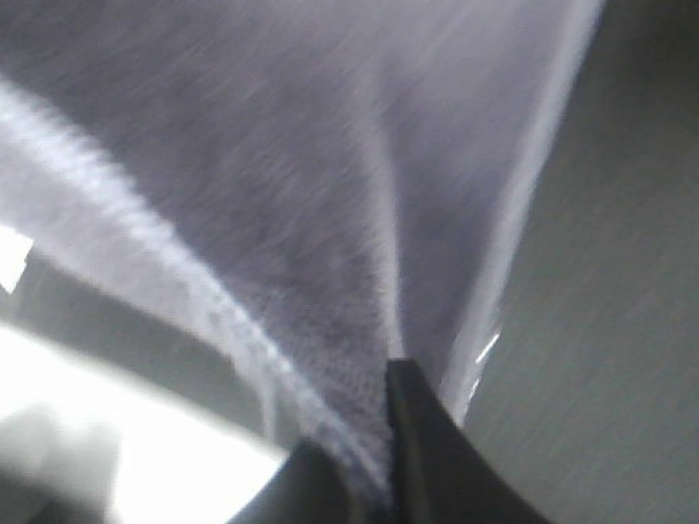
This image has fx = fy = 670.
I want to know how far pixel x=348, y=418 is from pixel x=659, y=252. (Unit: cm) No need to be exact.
Approximately 23 centimeters.
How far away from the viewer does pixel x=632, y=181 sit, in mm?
About 271 millimeters.
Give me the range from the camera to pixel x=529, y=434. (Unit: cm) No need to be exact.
Pixel x=529, y=434 sits about 31 centimeters away.
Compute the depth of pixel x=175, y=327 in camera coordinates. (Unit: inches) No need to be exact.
12 inches or so.
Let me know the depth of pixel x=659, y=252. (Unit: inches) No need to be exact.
Somewhere near 11 inches.
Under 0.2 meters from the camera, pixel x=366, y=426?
yes
